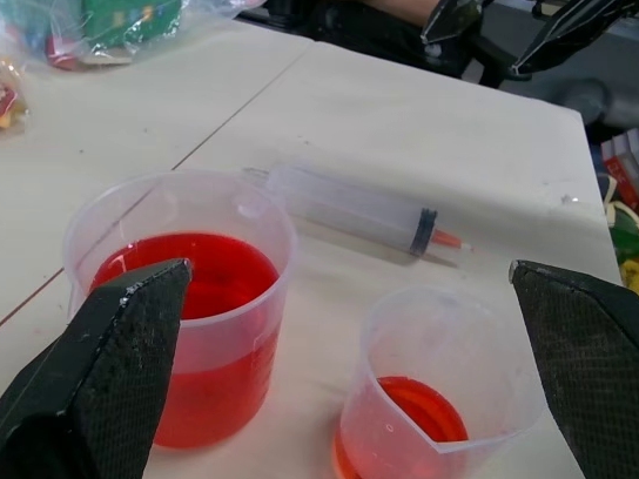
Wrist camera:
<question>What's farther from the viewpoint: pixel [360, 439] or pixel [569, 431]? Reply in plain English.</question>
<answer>Looking at pixel [360, 439] and pixel [569, 431], the one further back is pixel [360, 439].</answer>
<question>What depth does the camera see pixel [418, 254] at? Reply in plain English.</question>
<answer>The estimated depth of pixel [418, 254] from the camera is 14 in.</answer>
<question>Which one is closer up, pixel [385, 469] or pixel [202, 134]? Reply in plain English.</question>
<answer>Out of pixel [385, 469] and pixel [202, 134], closest to the camera is pixel [385, 469].</answer>
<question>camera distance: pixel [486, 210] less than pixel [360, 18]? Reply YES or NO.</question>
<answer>YES</answer>
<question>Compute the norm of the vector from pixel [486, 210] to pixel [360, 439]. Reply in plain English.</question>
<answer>The estimated distance from pixel [360, 439] to pixel [486, 210] is 11 in.</answer>
